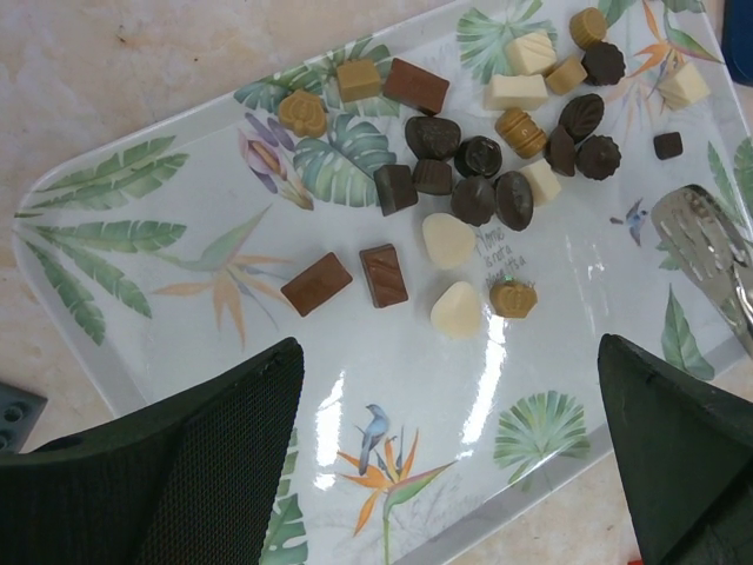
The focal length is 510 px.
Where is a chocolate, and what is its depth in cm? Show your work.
Pixel: (478, 153)
Edge pixels: (455, 156), (501, 156)
Apparent span = 501 − 455 = 46 px
Actual span ≈ 2.9 cm
Depth = focal length × actual span / apparent span = 510 × 2.9 / 46 = 32.2 cm
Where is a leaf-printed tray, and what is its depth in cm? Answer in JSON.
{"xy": [173, 224], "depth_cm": 28.2}
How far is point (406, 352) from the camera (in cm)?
31.9
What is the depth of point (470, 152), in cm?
30.8
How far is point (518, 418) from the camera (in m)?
0.34
